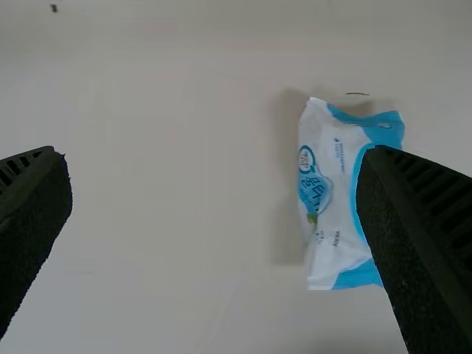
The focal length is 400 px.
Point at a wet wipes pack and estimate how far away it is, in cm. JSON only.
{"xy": [335, 139], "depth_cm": 28.3}
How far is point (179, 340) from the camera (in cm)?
28.6
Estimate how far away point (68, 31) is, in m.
0.298
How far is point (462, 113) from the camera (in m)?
0.376
